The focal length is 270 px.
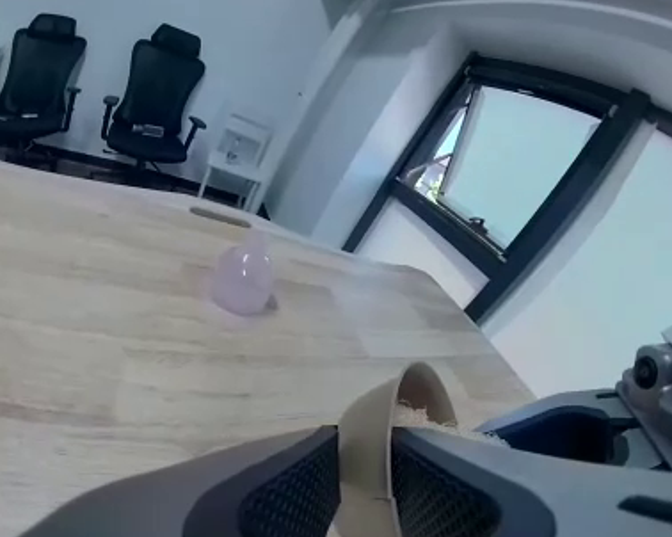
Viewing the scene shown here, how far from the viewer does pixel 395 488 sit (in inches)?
3.23

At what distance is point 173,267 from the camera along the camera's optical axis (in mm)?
324

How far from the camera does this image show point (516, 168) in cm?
110.8

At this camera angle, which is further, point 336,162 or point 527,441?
point 336,162

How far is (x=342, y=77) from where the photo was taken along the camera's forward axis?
175.5 centimetres

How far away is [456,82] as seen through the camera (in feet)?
4.175

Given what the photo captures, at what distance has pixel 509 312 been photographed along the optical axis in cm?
92.5

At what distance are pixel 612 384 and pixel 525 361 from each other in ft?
1.070

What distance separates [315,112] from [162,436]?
2107mm

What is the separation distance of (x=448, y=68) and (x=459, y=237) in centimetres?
97.1

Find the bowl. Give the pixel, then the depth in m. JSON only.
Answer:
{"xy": [367, 461], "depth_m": 0.089}

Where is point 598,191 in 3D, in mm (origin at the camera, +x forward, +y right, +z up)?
(715, 944, 316)

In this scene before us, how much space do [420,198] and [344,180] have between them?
0.428 metres

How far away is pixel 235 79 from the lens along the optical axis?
177.8 cm

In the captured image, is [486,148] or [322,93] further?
[322,93]

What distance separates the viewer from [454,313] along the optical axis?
70.5 centimetres

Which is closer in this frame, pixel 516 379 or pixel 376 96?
pixel 516 379

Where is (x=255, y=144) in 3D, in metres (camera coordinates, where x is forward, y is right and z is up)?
(2.043, -0.644, 0.977)

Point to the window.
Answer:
(512,187)
